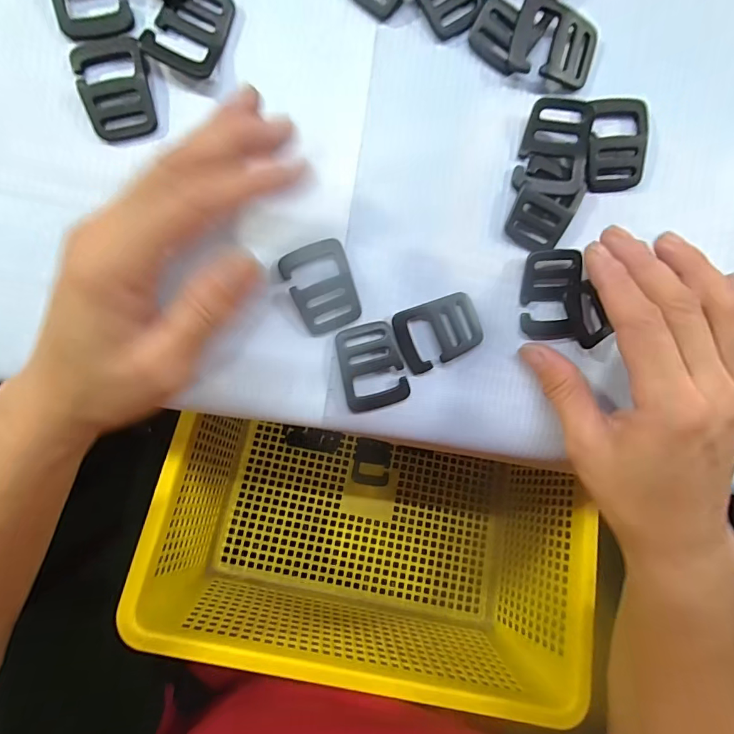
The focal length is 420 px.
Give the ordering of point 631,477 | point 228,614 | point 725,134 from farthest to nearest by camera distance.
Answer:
point 228,614
point 725,134
point 631,477

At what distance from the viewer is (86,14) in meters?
0.19

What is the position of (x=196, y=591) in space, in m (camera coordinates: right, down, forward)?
(-0.129, 0.169, 0.309)

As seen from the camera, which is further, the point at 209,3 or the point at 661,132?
the point at 661,132

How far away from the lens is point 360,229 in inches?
8.34

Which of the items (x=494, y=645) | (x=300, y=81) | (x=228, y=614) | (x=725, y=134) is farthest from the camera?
(x=494, y=645)

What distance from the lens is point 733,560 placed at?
191 millimetres

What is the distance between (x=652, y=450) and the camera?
173mm

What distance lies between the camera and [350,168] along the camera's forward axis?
209 millimetres

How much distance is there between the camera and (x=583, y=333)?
0.22 metres

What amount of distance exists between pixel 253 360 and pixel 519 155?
0.17 m

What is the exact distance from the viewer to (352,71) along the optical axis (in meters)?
0.20

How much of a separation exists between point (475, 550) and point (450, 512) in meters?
0.04

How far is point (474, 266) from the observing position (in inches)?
8.60

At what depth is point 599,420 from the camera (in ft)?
0.65

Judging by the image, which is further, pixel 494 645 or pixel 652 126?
pixel 494 645

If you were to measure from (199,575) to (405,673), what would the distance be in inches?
6.86

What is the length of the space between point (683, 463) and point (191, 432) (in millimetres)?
273

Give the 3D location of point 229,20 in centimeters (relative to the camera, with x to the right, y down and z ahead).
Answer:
(-6.4, -16.2, 19.6)

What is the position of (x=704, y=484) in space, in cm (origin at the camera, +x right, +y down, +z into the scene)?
(13.8, 4.8, 17.3)

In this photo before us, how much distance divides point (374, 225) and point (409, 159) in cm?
3.7

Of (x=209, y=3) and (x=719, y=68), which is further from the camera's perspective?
(x=719, y=68)

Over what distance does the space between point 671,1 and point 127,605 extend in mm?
444
